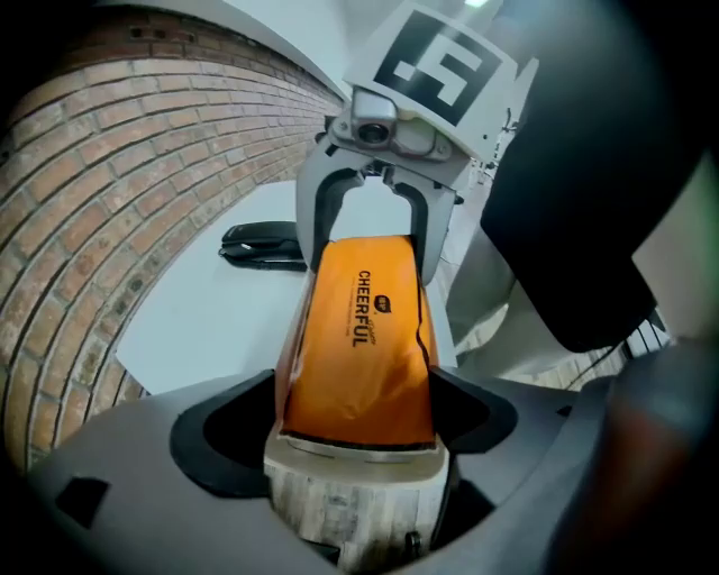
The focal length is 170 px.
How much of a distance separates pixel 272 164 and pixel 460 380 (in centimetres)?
104.4

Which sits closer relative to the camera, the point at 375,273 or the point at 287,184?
the point at 375,273

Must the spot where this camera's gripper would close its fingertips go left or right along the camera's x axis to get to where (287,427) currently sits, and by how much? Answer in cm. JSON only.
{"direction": "left", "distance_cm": 5.0}

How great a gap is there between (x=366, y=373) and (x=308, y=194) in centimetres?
12.7

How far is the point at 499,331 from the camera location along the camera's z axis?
14.66 inches

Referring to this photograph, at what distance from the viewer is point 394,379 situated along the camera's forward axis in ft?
0.29

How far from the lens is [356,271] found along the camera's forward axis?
11.7 centimetres

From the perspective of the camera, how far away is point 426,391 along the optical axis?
0.277 feet

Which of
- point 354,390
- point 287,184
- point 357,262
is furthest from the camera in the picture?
point 287,184

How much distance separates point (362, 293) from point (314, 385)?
0.06m

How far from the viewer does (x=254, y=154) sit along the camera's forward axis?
21.76 inches

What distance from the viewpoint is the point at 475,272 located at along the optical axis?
44.6 centimetres

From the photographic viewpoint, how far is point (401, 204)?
0.42 metres

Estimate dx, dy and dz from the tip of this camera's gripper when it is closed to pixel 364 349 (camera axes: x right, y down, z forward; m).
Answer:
(-0.004, -0.021, -0.025)

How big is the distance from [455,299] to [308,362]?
59.7 centimetres

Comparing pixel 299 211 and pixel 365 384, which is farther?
pixel 299 211

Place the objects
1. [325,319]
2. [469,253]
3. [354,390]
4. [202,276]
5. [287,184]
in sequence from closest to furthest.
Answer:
[354,390] → [325,319] → [202,276] → [469,253] → [287,184]

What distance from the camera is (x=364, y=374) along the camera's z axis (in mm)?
77

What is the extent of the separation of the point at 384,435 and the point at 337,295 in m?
0.09

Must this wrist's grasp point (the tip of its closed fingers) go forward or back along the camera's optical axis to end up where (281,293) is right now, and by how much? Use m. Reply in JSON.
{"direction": "forward", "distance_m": 0.128}

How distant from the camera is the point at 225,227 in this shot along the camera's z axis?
0.40m

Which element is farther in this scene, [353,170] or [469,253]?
[469,253]

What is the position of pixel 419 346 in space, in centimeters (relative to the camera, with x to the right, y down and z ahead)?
(3.4, 3.2, 8.6)

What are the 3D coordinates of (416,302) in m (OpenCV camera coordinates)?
(0.037, 0.009, 0.102)

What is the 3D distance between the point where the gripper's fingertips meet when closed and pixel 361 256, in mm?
79

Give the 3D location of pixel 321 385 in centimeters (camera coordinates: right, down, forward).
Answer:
(-1.7, 4.7, 7.4)
